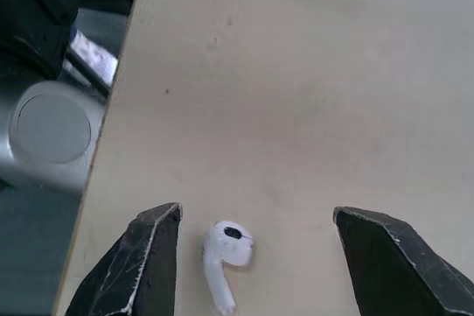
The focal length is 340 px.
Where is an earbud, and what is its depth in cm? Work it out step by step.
Position in the image: (229, 242)
Edges: (212, 297), (235, 223)
Size in pixels = √((235 − 212)² + (297 − 223)²) = 77 px
Actual size ≈ 2.7 cm
Depth = focal length × actual size ÷ size in pixels = 340 × 2.7 ÷ 77 = 11.9 cm
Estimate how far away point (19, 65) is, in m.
0.261
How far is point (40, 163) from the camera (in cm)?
25.3
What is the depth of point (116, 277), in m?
0.065
